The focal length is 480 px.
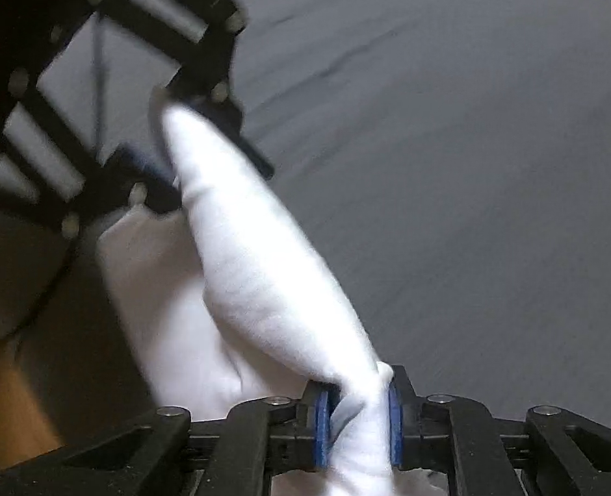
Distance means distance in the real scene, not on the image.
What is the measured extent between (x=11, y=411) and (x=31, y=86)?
0.585 ft

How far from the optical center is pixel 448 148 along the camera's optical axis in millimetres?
301

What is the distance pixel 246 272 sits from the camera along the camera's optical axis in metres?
0.147

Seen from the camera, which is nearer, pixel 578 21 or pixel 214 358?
pixel 214 358

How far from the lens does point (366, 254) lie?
0.269 metres

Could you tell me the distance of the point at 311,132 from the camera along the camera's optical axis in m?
0.302

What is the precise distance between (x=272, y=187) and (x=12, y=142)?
0.522 ft

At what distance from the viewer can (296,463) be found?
0.091 meters

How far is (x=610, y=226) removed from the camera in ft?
0.924

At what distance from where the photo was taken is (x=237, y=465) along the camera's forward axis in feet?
0.233

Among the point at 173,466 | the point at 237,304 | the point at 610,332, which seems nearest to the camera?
the point at 173,466

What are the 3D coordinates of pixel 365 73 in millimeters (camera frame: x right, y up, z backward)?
(40, 124, -326)

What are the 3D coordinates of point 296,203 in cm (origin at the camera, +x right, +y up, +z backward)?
(-0.5, 2.6, -28.1)

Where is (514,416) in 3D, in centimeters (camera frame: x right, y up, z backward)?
(11.0, -9.1, -23.2)

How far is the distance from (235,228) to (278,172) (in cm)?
13.9

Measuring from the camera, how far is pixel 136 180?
0.622 feet

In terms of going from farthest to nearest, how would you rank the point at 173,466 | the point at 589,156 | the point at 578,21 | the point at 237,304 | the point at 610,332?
the point at 578,21 → the point at 589,156 → the point at 610,332 → the point at 237,304 → the point at 173,466

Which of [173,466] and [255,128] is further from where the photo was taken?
[255,128]

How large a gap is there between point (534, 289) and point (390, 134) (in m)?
0.133

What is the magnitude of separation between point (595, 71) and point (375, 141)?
8.81 inches

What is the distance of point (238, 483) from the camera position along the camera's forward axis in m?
0.066

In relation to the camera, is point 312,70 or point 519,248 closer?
point 519,248

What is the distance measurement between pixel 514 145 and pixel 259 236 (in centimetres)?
23.0
